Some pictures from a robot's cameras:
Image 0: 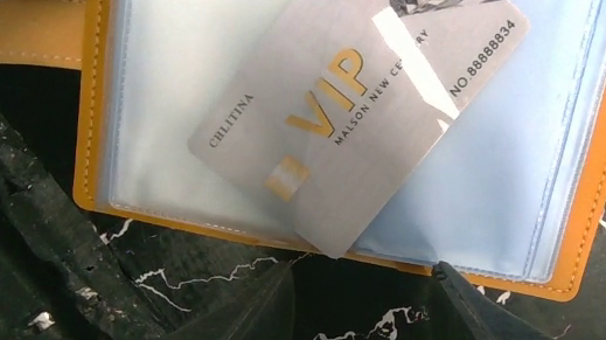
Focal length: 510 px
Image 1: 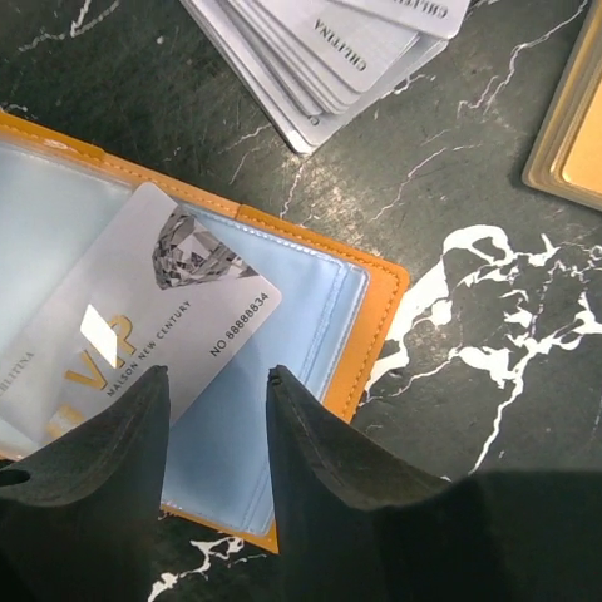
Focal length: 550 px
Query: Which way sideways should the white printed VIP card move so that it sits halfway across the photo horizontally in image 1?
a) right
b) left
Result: a
